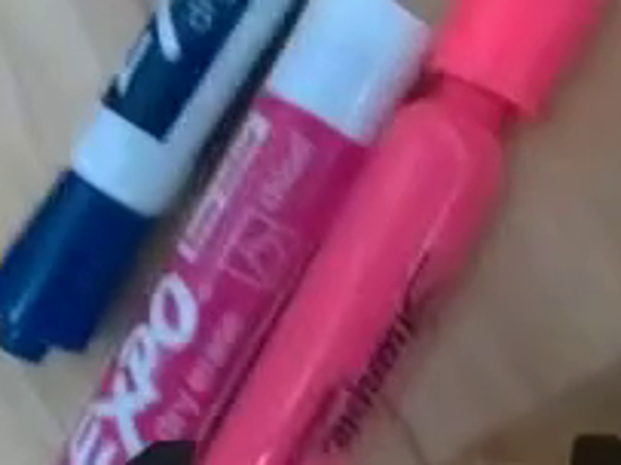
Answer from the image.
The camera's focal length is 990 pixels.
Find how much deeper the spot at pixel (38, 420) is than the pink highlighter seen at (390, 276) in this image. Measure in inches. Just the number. 1.1
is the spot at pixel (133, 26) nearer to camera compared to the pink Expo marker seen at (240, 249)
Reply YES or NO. NO
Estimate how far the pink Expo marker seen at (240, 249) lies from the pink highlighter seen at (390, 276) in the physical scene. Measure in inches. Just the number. 0.8
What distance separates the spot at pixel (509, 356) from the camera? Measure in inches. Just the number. 5.4
